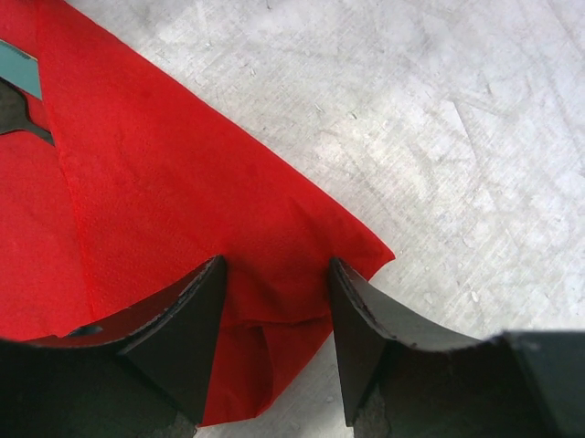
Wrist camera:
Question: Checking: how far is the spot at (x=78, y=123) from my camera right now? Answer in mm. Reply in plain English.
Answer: The distance from the camera to the spot at (x=78, y=123) comes out to 147 millimetres.

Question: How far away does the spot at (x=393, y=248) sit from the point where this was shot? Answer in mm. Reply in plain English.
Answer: From the viewpoint of this photo, the spot at (x=393, y=248) is 163 millimetres away.

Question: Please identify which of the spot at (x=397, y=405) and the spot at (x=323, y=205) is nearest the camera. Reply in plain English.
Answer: Comparing the spot at (x=397, y=405) and the spot at (x=323, y=205), the smaller distance from the camera belongs to the spot at (x=397, y=405).

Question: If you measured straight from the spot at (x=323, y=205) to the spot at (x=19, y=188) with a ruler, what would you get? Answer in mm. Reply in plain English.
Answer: The direct distance between the spot at (x=323, y=205) and the spot at (x=19, y=188) works out to 123 millimetres.

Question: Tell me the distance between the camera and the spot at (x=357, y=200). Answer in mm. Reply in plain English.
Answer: From the viewpoint of this photo, the spot at (x=357, y=200) is 165 millimetres away.

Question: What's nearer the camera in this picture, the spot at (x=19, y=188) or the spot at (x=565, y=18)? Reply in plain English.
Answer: Looking at the spot at (x=19, y=188) and the spot at (x=565, y=18), the camera sits closer to the spot at (x=19, y=188).

